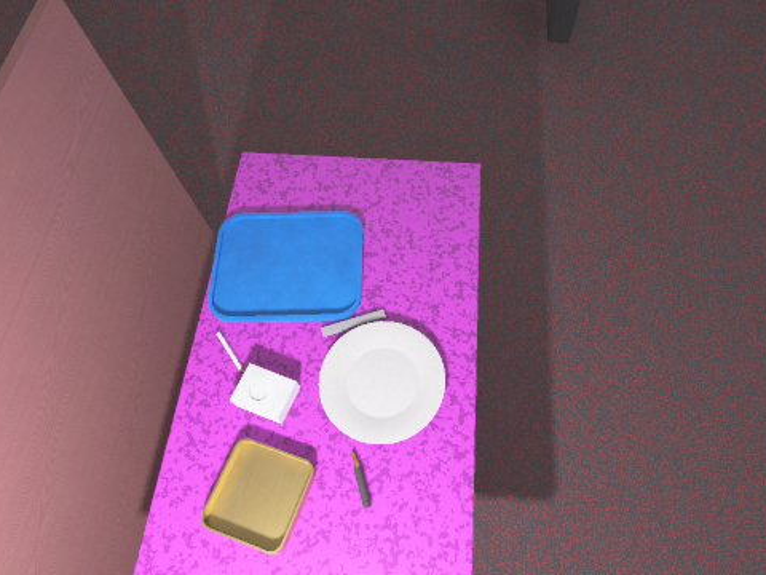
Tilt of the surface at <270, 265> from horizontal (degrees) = 0
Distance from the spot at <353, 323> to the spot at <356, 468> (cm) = 27.4
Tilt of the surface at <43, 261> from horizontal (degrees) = 90
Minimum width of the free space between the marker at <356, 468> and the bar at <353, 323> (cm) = 22.4
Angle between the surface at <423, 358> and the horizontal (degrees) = 16
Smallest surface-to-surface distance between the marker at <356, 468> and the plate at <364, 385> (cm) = 1.8
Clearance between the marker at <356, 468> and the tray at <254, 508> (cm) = 6.5
